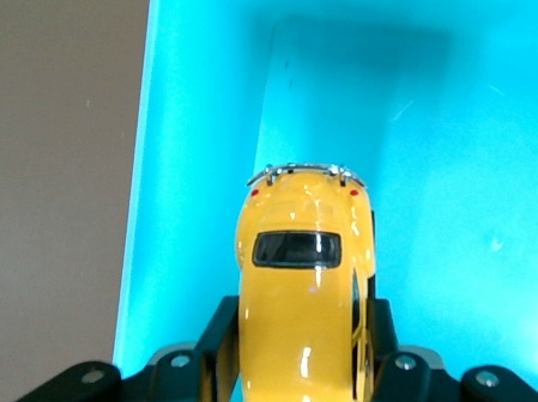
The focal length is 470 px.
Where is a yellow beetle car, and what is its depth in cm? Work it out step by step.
Location: (304, 226)
Edge pixels: (240, 303), (366, 303)
Apparent span = 366 - 240 = 126 px
Real span ~ 3.9 cm
Depth = focal length * real span / apparent span = 470 * 3.9 / 126 = 14.5 cm
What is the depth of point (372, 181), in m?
0.275
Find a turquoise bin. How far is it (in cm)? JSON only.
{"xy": [518, 96], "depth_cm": 24.7}
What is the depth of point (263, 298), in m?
0.138
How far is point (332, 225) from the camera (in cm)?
14.1
